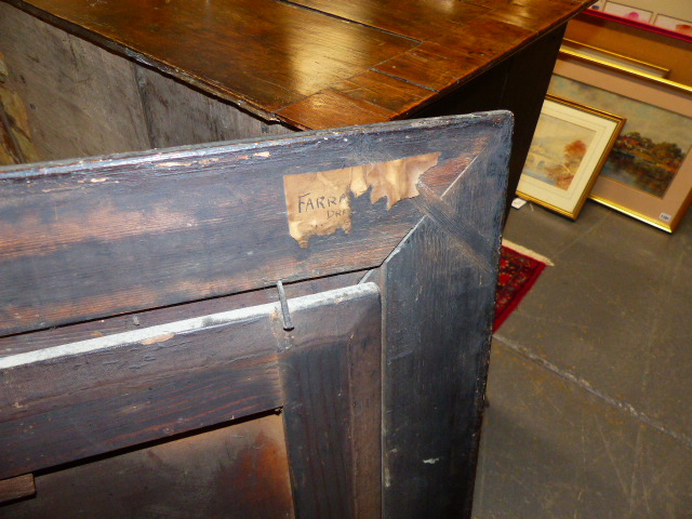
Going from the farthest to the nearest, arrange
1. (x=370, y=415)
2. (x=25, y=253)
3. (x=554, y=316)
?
(x=554, y=316) → (x=370, y=415) → (x=25, y=253)

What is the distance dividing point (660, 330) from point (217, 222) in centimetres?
194

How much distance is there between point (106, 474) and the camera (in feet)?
2.12

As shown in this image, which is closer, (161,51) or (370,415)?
(370,415)

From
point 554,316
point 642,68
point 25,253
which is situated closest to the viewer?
point 25,253

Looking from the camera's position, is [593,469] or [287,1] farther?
[593,469]

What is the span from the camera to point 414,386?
0.70 meters

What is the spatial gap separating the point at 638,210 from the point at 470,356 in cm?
215

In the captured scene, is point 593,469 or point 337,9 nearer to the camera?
point 337,9

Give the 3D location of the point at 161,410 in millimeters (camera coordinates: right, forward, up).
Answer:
(-193, 594, -158)

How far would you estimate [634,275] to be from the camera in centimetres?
223

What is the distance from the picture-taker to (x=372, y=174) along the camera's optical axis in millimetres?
561

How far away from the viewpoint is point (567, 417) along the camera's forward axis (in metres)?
1.74

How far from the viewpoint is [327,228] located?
568 mm

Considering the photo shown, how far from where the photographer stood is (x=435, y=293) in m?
0.65

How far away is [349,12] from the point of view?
1.11 metres

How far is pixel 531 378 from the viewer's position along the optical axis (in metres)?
1.85

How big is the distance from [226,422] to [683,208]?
2.39 metres

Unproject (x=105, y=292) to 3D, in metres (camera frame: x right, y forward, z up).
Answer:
(-0.22, 0.53, -0.03)

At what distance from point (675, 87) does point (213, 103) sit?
6.75ft

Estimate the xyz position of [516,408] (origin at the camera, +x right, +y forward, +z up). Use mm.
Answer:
(533, 1774, -466)

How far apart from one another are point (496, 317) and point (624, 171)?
1019mm

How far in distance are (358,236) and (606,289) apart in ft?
6.09
